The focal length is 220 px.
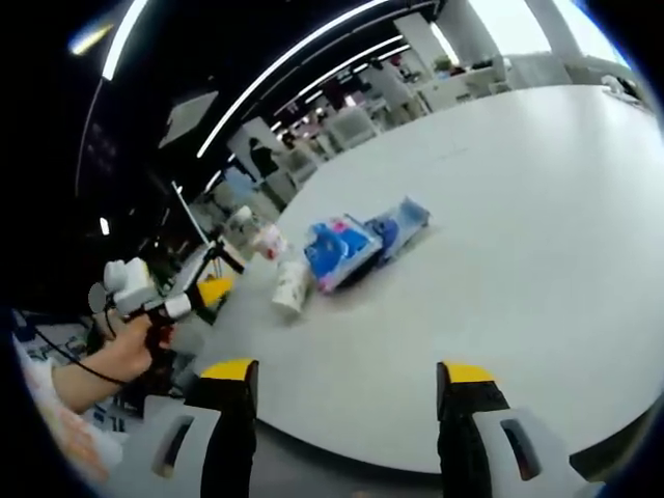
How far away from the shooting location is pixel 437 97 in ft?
7.21

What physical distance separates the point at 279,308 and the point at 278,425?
23.0 cm

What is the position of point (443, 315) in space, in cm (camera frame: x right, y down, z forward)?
(10.8, 6.1, 21.1)

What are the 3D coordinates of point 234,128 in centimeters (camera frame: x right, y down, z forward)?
(-239.7, -292.7, 384.5)

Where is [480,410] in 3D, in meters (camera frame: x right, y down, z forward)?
(0.053, 0.058, 0.056)

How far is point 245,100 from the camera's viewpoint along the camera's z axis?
346.4 cm

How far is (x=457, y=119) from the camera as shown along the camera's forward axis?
23.62 inches

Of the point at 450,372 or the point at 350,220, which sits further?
the point at 350,220

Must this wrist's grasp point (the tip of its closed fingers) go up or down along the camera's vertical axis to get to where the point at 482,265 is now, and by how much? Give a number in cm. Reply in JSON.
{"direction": "up", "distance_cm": 4.8}

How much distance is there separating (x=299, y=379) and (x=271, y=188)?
11.838 ft

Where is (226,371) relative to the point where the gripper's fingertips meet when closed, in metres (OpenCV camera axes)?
(-0.063, -0.004, -0.048)

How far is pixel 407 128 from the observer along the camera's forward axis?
2.784 ft

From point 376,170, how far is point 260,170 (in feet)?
10.43

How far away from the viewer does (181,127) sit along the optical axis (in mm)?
2119

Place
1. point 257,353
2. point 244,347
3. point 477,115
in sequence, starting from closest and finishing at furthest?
point 257,353, point 244,347, point 477,115

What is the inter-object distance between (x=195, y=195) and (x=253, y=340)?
5.41 m

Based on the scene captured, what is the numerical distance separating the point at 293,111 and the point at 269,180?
1238mm

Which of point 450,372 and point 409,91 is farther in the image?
point 409,91

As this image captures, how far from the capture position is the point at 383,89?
6.878 ft

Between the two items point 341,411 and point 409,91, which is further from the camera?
point 409,91

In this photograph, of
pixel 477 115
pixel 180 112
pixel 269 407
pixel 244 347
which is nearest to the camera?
pixel 269 407

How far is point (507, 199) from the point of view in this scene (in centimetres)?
25.1

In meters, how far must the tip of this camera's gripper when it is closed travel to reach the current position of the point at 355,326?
0.15

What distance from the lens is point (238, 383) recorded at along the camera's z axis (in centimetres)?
7.3

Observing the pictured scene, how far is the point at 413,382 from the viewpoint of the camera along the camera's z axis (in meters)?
0.18

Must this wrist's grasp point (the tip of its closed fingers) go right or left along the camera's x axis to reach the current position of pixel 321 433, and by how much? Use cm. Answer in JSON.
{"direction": "left", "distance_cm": 3.4}

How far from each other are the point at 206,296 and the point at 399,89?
2906 mm
